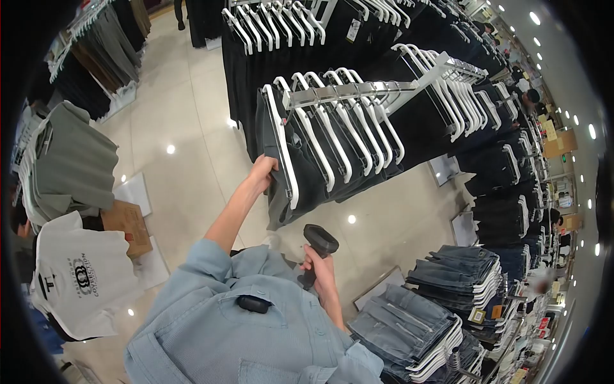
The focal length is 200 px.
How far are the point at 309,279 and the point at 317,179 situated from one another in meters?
0.278

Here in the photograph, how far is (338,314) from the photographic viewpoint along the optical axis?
430 millimetres

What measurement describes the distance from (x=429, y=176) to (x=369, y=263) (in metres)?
1.380

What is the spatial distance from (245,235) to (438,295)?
4.792 ft

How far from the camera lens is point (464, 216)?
2.137 m

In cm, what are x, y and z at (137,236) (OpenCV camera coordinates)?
(-127.7, 26.5, 100.2)

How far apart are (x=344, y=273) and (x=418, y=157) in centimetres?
130.3

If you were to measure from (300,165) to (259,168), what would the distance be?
137 mm

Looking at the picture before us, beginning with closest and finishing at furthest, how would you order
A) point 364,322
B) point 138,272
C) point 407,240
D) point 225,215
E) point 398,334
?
point 225,215
point 398,334
point 364,322
point 138,272
point 407,240

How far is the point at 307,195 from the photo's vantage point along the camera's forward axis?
58.6cm

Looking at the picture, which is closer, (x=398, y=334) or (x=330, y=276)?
(x=330, y=276)

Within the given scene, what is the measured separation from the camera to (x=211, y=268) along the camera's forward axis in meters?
0.350

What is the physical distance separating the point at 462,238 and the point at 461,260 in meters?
1.456

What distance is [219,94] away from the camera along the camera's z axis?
153.4 cm

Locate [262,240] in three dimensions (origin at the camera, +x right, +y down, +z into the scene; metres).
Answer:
(-0.392, 0.328, 1.532)

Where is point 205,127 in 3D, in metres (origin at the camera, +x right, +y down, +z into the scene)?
(-0.962, -0.653, 1.516)

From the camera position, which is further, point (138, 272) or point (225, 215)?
point (138, 272)

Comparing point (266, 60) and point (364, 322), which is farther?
point (364, 322)

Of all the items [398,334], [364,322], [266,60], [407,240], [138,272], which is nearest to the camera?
[266,60]

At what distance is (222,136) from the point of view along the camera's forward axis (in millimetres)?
1560

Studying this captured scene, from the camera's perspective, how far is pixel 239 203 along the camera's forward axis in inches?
17.30

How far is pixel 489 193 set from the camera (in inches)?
59.44

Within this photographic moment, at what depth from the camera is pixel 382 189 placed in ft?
6.577
